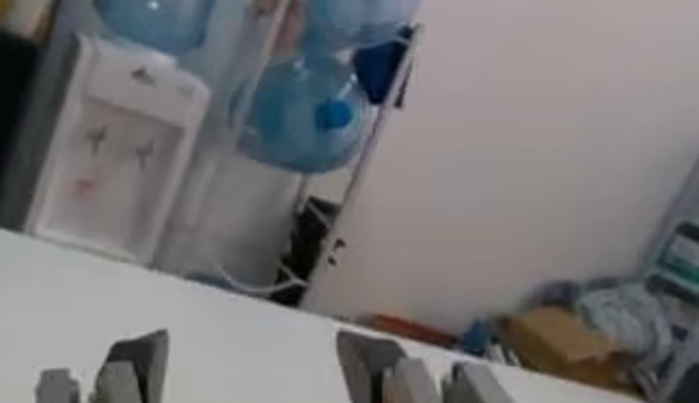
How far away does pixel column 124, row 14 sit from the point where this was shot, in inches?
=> Around 58.5 inches.
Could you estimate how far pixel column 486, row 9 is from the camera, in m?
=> Maybe 2.152 metres.
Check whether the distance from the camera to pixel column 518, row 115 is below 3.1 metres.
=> Yes
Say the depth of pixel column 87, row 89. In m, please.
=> Close to 1.394 metres.
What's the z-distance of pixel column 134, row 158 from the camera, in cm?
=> About 151.4 centimetres from the camera.
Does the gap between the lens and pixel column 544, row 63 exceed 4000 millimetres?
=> No
